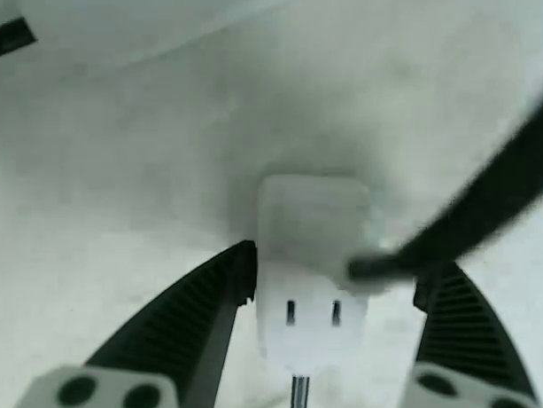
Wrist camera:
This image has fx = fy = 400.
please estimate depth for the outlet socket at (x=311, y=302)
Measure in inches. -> 4.6 in from the camera.
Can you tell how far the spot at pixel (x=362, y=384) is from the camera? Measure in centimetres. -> It's about 15.5 cm away.
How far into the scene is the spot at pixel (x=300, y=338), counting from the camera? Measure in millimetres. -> About 119 mm from the camera.
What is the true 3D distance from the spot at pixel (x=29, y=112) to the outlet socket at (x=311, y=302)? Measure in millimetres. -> 93 mm or so.
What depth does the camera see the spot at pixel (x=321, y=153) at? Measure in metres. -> I'd estimate 0.116 m.
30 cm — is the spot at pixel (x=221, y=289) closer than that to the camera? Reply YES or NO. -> YES
